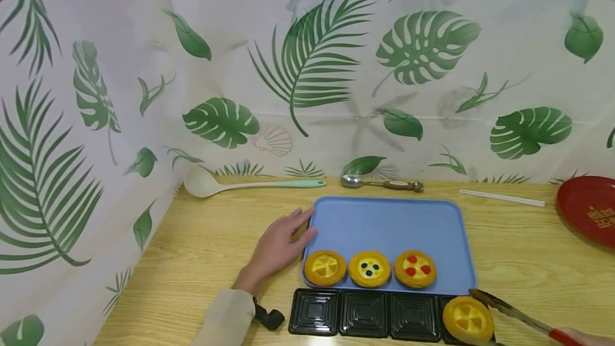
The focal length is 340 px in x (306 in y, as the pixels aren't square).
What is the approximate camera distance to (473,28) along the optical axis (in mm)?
459

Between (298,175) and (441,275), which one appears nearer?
(441,275)

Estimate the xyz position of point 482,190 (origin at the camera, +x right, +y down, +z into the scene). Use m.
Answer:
(0.384, 0.042, 0.706)

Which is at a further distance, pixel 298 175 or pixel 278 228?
pixel 298 175

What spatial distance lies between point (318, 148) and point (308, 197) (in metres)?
0.12

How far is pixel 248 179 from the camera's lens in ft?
2.69

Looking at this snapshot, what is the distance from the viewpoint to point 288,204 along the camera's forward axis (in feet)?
2.42

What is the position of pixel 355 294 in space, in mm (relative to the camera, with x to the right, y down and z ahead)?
(82, 229, 568)

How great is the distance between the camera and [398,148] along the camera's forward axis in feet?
2.22

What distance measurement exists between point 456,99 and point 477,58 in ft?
0.28

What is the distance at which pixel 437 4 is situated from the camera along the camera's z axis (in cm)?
44.0

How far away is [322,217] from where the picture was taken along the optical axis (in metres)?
0.70

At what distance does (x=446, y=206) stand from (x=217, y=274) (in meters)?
0.47

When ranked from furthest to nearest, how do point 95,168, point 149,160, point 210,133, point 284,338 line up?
point 210,133 > point 149,160 > point 284,338 > point 95,168

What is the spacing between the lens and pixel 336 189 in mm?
770

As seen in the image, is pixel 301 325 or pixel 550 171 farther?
pixel 550 171

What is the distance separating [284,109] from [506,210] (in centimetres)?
50.2

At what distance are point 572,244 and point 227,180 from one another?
73.8cm

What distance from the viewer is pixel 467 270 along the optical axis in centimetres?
56.8

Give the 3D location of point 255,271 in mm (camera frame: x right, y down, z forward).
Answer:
(-89, 188, 593)

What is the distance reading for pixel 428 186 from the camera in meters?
0.72

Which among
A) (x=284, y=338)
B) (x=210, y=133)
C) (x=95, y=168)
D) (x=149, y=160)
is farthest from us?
(x=210, y=133)

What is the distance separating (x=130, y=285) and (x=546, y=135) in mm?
836
